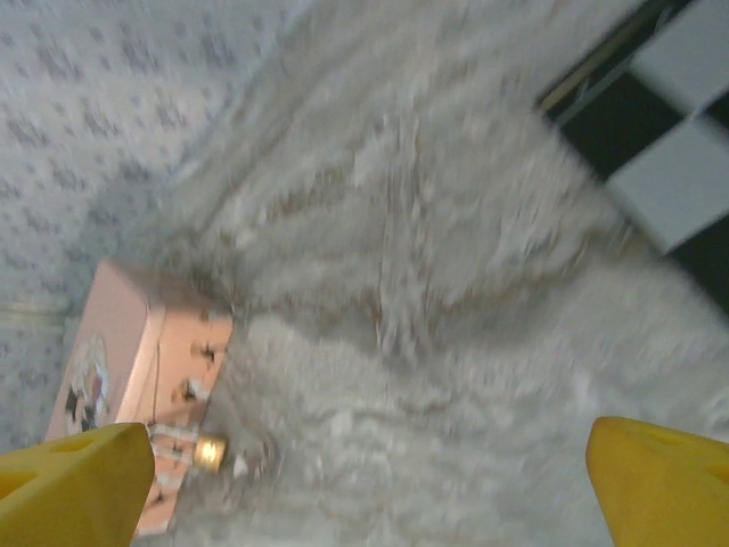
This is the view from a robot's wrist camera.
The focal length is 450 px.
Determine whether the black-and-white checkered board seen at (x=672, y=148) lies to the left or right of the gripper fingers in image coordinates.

right

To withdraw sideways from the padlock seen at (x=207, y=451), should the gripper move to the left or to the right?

right

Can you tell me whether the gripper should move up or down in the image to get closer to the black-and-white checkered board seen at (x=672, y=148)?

up

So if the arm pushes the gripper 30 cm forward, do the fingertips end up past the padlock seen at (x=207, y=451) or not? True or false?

true

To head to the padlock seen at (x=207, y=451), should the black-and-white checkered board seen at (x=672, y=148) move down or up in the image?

down

